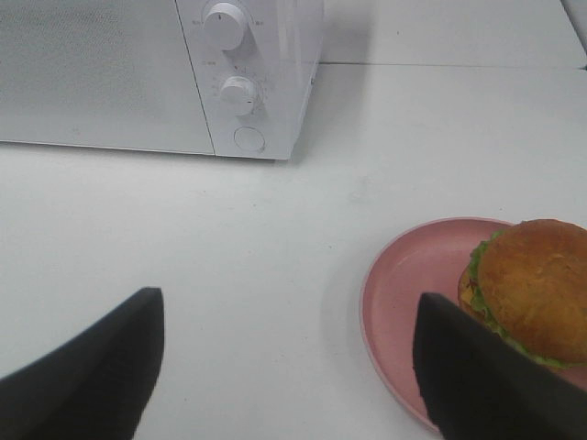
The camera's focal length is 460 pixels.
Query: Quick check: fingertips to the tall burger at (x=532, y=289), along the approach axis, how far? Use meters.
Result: 0.161 meters
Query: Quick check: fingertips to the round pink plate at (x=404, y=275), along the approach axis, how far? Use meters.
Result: 0.266 meters
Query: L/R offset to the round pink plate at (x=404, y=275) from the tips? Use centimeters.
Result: 10.7 centimeters to the right
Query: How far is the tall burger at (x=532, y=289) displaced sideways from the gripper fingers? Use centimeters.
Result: 16.1 centimeters to the right
